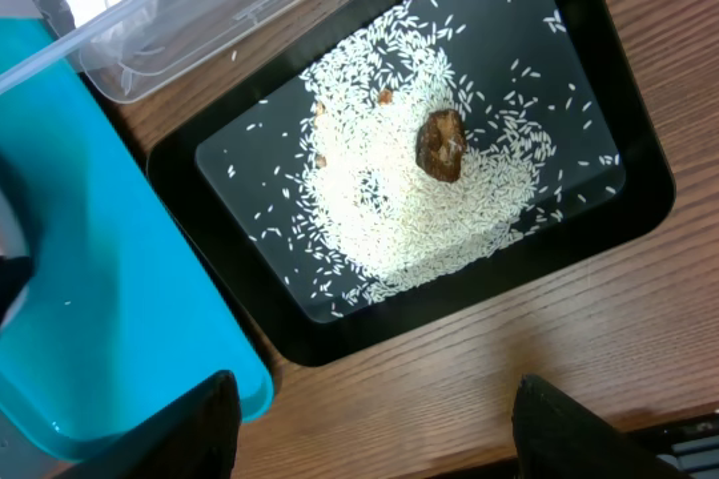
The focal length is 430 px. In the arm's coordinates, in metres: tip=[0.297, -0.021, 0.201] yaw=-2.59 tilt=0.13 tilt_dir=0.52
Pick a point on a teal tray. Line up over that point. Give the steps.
Teal tray: at (100, 306)
Spot straight below the gripper: (417, 168)
Error right in the image ≈ -0.272 m
Error up in the image ≈ -0.139 m
Image right, in the arm's axes = (cos(yaw), sin(yaw)) = (cos(-2.59), sin(-2.59)) = (-0.852, -0.524)
Image up, in the arm's axes = (-sin(yaw), cos(yaw)) = (0.524, -0.852)
Move = error right · image right + error up · image up = -0.272 · (-0.852, -0.524) + (-0.139) · (0.524, -0.852) = (0.159, 0.261) m
New position = tip + move = (0.297, -0.021) + (0.159, 0.261) = (0.456, 0.240) m
Distance to move = √(0.159² + 0.261²) = 0.306 m
Already lined up (within 0.02 m)? 0.306 ≥ 0.02, so no
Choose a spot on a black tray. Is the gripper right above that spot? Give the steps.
Black tray: at (625, 200)
Spot straight below the gripper: (417, 168)
Error right in the image ≈ 0.130 m
Error up in the image ≈ -0.018 m
Image right, in the arm's axes = (cos(yaw), sin(yaw)) = (cos(-2.59), sin(-2.59)) = (-0.852, -0.524)
Image up, in the arm's axes = (-sin(yaw), cos(yaw)) = (0.524, -0.852)
Move = error right · image right + error up · image up = 0.130 · (-0.852, -0.524) + (-0.018) · (0.524, -0.852) = (-0.120, -0.053) m
New position = tip + move = (0.297, -0.021) + (-0.120, -0.053) = (0.177, -0.074) m
Distance to move = √((-0.120)² + (-0.053)²) = 0.131 m
Lined up (within 0.02 m)? 0.131 ≥ 0.02, so no
